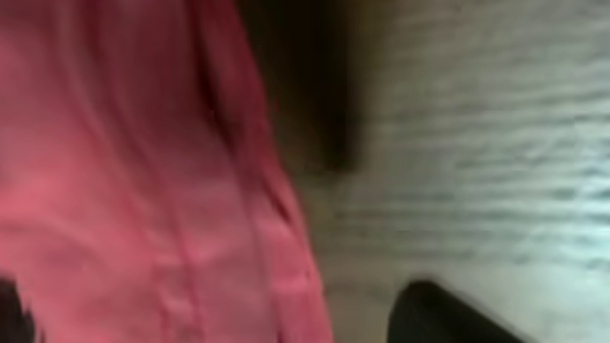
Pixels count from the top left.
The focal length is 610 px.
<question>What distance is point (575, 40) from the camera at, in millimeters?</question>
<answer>96</answer>
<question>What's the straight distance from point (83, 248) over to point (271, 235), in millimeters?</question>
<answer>39</answer>
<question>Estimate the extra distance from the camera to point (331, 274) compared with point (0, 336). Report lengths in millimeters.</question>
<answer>36</answer>
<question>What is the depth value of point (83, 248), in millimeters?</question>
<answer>119</answer>
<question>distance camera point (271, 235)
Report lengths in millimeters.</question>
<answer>115</answer>
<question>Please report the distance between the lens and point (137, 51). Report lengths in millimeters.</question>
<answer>102</answer>
